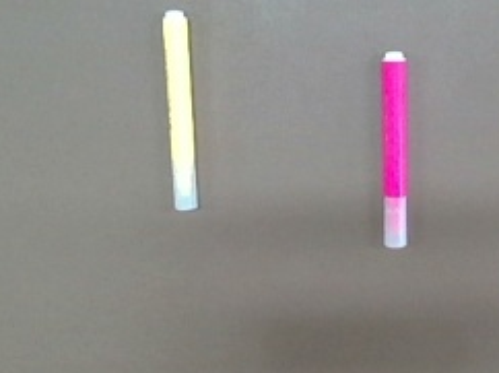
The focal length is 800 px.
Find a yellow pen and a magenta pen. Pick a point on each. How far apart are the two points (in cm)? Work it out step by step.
Yellow pen: pixel (176, 110), depth ≈ 53.3 cm
Magenta pen: pixel (392, 147), depth ≈ 54.4 cm
Difference across the image ≈ 14.7 cm
Depth difference = 54.4 − 53.3 = 1.1 cm
Total distance = √(difference across the image² + depth difference²) = √(14.7² + 1.1²) = 14.7 cm
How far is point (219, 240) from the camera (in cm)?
55.7
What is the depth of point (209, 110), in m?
0.541
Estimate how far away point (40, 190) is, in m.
0.550
